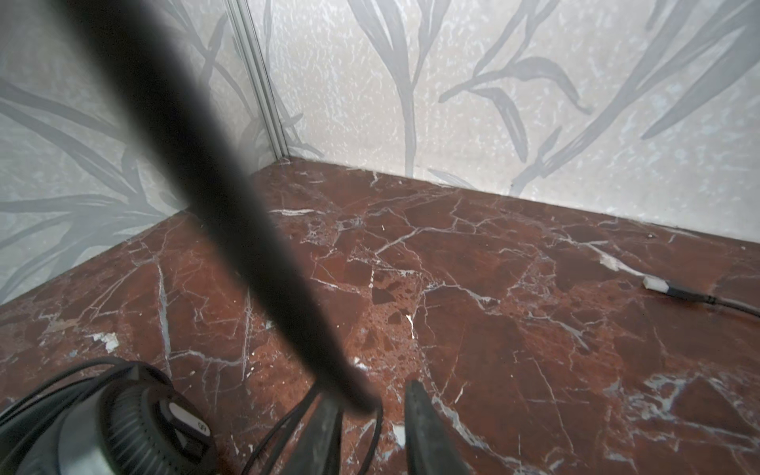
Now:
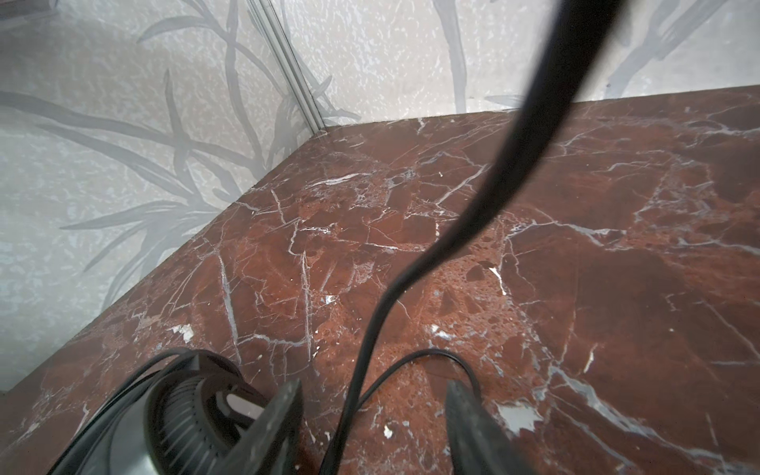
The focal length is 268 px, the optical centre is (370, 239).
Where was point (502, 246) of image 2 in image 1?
[418, 298]
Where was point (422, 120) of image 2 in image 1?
[376, 174]
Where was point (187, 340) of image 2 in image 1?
[109, 349]
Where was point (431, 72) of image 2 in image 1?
[389, 138]
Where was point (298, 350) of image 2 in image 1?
[232, 370]
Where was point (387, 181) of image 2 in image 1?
[338, 223]
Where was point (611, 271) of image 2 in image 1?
[486, 329]
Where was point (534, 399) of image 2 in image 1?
hidden
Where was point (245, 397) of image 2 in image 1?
[184, 407]
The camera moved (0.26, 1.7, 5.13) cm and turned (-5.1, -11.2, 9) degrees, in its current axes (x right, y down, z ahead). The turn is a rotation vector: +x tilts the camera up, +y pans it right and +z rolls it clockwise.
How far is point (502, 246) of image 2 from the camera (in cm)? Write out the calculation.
In image 1: (418, 298)
Lens distortion: small
With the camera's turn undone = (418, 298) rotated by (5.1, 11.2, -9) degrees = (481, 263)
Shift in x = 481 - 502 = -21 px
Pixels from centre = 481 - 370 = 111 px
Depth = (focal length * move right - pixels from centre * move ahead) / shift = (268 * 0.26 - 111 * 5.13) / (-21) = (69.68 - 569.43) / (-21) = -499.75 / (-21) = 23.8 cm
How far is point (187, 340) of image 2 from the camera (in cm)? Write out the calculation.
In image 1: (109, 349)
Lens distortion: small
With the camera's turn undone = (109, 349) rotated by (5.1, 11.2, -9) degrees = (216, 338)
Shift in x = 216 - 187 = 29 px
Pixels from centre = 216 - 370 = -154 px
Depth = (focal length * move right - pixels from centre * move ahead) / shift = (268 * 0.26 - (-154) * 5.13) / 29 = (69.68 - (-790.02)) / 29 = 859.7 / 29 = 29.6 cm
